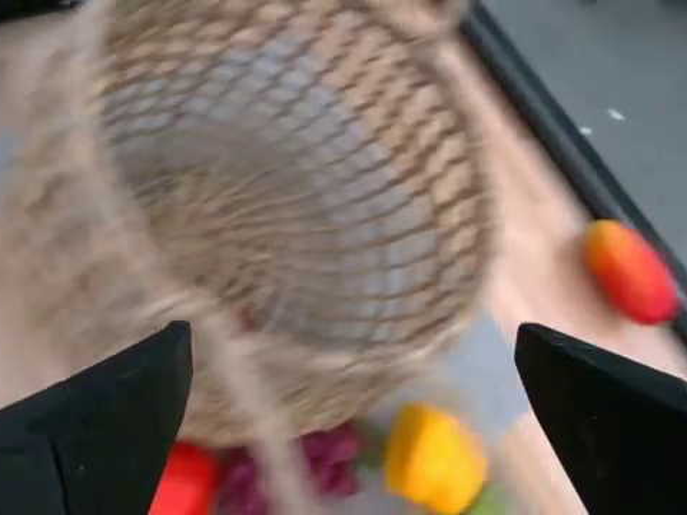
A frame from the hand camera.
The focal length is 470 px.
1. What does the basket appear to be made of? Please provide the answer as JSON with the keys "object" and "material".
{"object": "basket", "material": "woven natural fibre"}
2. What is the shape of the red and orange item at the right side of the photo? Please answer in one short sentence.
The red and orange item is oval.
3. Would you say point (490, 381) is behind point (475, 475), depth-wise, from the camera's view?
yes
4. When you look at this picture and think about how far things are from the camera, which would you say is nearer, point (659, 316) or point (401, 439)? Tell me briefly.
Looks like point (401, 439).
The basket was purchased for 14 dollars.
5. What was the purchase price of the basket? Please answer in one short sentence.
The basket was purchased for 14 dollars.
6. Tell me the distance between the camera and point (417, 278). Tell me briefly.
Somewhere near 0.387m.
7. What distance is the basket near (292, 200) from the camera at? Tell me briefly.
Roughly 0.456m.
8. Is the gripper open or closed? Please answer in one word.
Open
